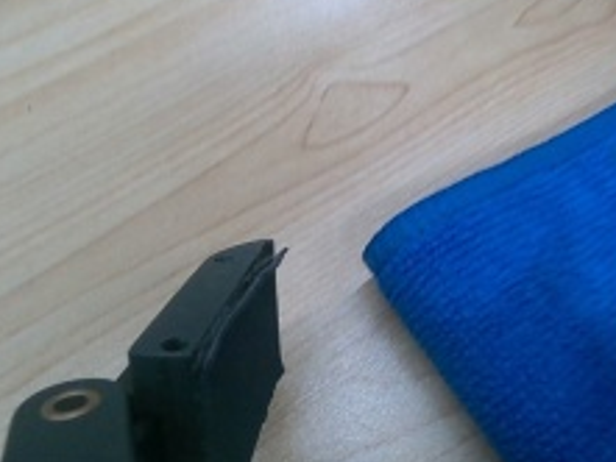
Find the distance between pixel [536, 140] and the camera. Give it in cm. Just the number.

14

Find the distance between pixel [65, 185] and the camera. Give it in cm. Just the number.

14

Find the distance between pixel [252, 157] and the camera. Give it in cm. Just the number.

14

